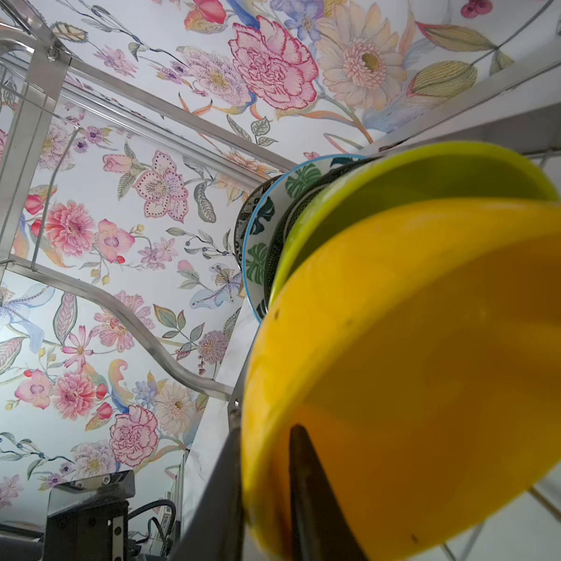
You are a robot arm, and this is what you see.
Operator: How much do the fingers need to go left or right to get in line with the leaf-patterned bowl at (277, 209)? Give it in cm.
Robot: 1.1 right
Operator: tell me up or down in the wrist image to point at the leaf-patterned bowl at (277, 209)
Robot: up
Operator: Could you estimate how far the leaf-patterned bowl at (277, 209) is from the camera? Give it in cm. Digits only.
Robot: 19.5
